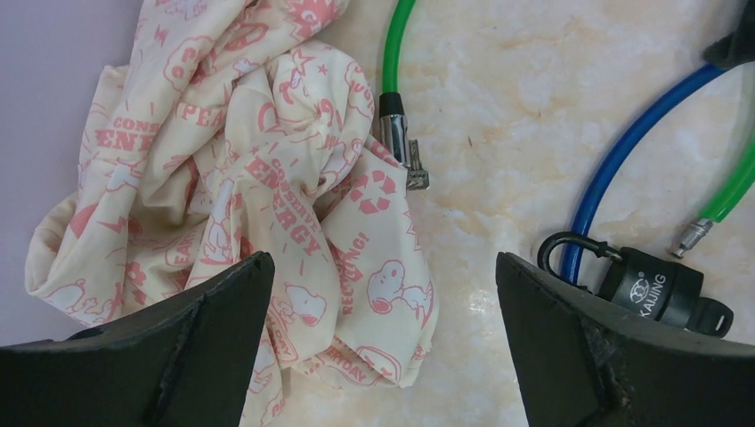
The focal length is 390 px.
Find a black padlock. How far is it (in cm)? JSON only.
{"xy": [651, 285], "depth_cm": 25.4}
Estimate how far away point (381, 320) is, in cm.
25.0
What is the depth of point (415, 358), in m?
0.285
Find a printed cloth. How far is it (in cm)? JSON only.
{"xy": [237, 166], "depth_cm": 21.5}
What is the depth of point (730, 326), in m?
0.255
